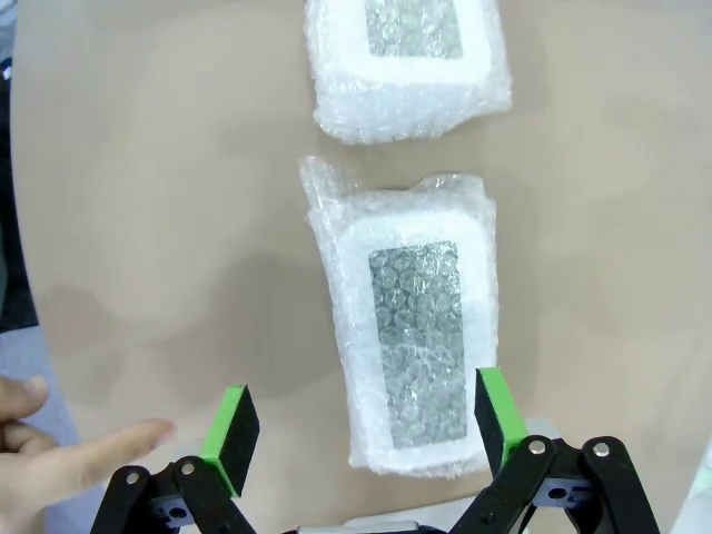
whats closer to the camera the surface at <78, 200> or the surface at <223, 413>
surface at <223, 413>

Which is the more distant of the surface at <513, 164> and the surface at <352, 63>?
surface at <513, 164>

i need the depth for the surface at <234, 193>
Report lengths in millimeters. Roughly is fine. Number only.
224

How much distance separates the camera from the surface at <282, 189> (millimeters)? Roughly is fine. Number only.
225

Give me the range from the camera to the surface at <552, 120>. Report lengths in millimeters. Roughly is fine. Number only.
221

